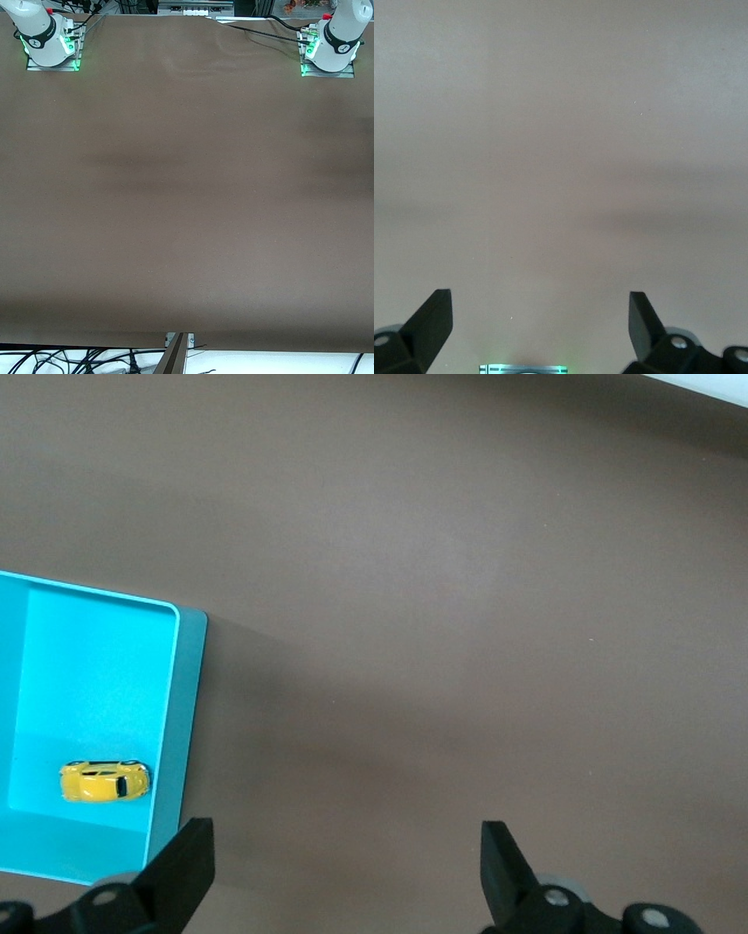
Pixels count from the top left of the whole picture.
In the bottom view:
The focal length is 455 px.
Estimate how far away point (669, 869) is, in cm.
59.2
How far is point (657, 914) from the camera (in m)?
0.095
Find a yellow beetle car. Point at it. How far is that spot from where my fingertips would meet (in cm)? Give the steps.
Where the fingertips would meet: pixel (349, 830), depth ≈ 16.4 cm
Yellow beetle car: pixel (105, 780), depth ≈ 54.2 cm
Forward = object depth − fingertip depth = 54.2 − 16.4 = 37.8 cm
Right of the fingertips ≈ -31.8 cm
Down from the fingertips ≈ 8.5 cm
Total distance = √(forward² + right² + down²) = √(37.8² + (-31.8)² + 8.5²) = 50.1 cm
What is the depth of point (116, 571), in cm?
55.3
